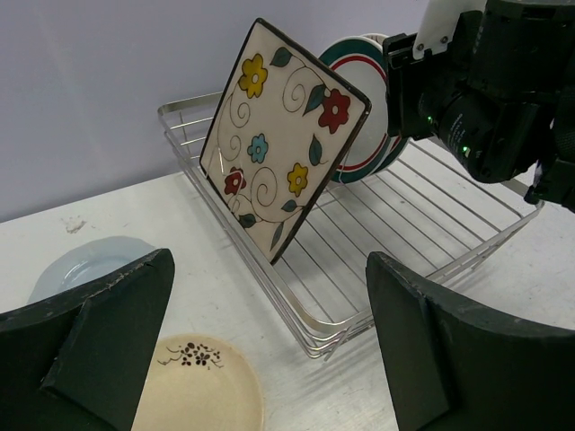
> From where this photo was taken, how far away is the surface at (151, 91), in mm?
479mm.
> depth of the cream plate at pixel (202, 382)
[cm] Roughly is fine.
34cm.
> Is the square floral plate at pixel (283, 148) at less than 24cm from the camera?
No.
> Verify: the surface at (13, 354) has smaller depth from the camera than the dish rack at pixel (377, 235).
Yes.
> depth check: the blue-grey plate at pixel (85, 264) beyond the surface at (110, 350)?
Yes.
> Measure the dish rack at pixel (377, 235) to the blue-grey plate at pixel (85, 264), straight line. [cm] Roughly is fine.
37cm.
